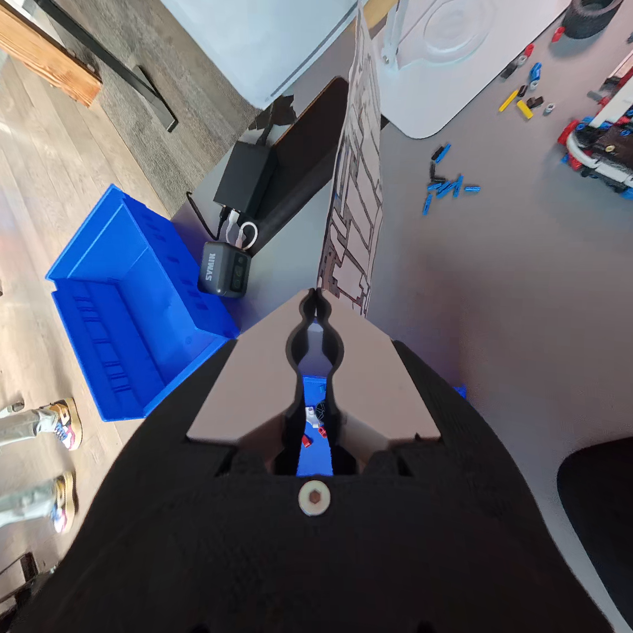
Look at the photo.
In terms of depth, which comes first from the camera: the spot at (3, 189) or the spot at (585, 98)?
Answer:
the spot at (585, 98)
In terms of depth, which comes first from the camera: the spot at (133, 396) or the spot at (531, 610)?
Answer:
the spot at (531, 610)
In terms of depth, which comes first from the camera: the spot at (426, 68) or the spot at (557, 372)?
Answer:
the spot at (557, 372)
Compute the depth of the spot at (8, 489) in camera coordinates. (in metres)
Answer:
1.918 metres
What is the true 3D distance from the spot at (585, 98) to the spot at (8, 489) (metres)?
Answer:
3.342 metres
